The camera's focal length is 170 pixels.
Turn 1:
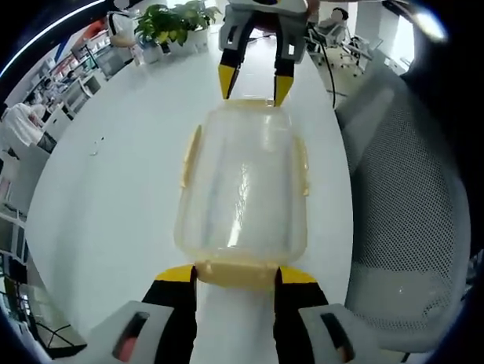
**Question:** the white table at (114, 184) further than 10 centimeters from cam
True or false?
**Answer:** True

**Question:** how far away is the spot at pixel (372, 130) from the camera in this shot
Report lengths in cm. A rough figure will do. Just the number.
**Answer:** 23

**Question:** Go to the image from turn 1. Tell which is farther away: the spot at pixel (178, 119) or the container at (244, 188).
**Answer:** spot at pixel (178, 119)

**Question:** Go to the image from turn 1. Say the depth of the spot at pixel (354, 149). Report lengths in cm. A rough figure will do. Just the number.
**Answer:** 28

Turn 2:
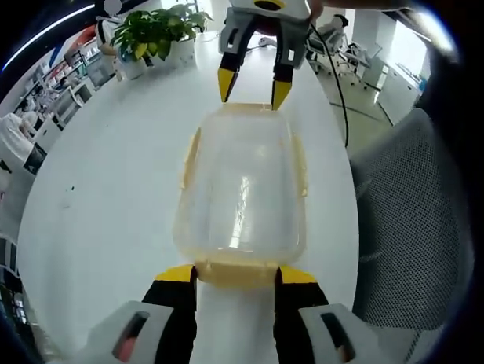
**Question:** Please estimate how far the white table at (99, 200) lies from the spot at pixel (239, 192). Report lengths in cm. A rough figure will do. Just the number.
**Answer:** 28

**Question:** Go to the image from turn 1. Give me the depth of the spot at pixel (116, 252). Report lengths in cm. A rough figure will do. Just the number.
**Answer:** 20

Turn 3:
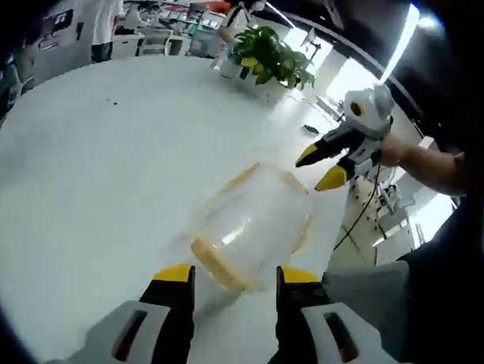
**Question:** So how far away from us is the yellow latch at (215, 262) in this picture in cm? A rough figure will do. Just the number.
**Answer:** 14

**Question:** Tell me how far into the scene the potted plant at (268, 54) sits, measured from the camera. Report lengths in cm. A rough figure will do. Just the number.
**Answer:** 51

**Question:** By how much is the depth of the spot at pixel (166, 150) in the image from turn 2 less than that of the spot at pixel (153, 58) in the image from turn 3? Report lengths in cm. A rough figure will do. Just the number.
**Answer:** 30

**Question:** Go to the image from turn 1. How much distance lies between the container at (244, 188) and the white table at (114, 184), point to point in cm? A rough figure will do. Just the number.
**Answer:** 27

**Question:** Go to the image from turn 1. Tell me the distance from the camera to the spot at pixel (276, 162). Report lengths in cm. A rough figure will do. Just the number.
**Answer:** 21

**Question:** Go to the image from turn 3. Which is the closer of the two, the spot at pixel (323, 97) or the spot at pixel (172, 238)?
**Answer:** spot at pixel (172, 238)

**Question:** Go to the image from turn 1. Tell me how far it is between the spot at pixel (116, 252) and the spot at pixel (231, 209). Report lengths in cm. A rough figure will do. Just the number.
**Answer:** 21

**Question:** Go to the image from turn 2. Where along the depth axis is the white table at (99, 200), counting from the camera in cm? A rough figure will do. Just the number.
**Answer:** 23

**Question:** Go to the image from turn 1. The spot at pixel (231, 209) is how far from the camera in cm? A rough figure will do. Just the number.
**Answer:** 18

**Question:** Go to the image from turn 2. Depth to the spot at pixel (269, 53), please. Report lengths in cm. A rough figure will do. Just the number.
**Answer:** 56

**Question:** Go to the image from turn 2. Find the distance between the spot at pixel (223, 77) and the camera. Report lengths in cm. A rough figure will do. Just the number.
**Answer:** 18

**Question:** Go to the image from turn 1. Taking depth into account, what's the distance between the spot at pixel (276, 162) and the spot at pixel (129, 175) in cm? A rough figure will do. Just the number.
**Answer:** 27

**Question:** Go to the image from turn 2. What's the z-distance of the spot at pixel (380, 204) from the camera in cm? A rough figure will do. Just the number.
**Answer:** 20

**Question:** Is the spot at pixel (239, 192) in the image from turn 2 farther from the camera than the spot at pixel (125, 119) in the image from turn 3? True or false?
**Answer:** False

